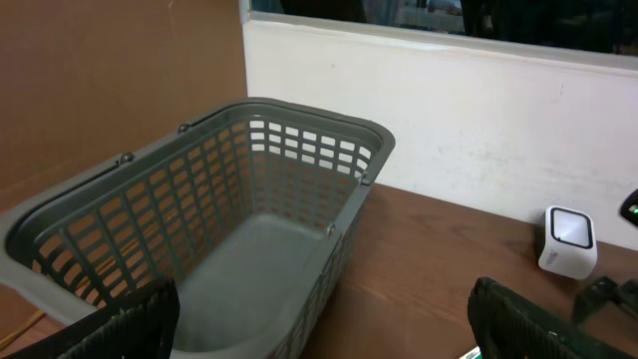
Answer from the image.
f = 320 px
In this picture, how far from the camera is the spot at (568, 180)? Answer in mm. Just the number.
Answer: 682
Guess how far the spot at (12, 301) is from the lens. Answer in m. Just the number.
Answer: 0.488
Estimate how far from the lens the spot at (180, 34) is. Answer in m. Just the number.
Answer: 0.625
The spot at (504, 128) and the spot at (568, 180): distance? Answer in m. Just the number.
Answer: 0.177
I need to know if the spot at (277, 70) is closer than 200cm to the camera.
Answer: Yes.
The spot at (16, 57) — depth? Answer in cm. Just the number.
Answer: 39.9
